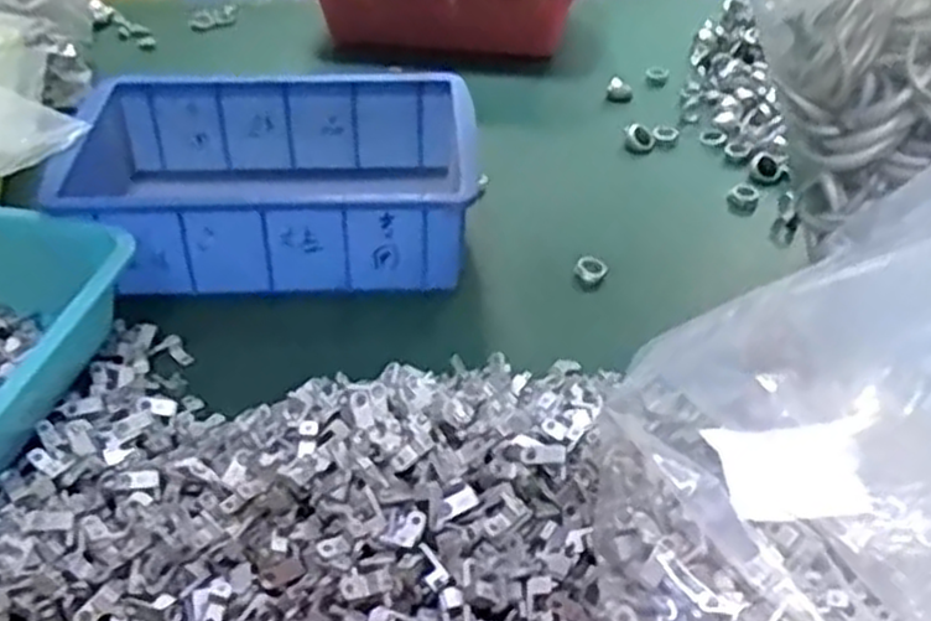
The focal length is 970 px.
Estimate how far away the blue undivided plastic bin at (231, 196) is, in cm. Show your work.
Edges: (38, 191), (481, 182)
Actual size ≈ 34.8 cm
Size in the image = sqrt((481 - 38)^2 + (191 - 182)^2) = 443 px
Distance from the camera = focal length * actual size / size in the image = 970 * 34.8 / 443 = 76.2 cm
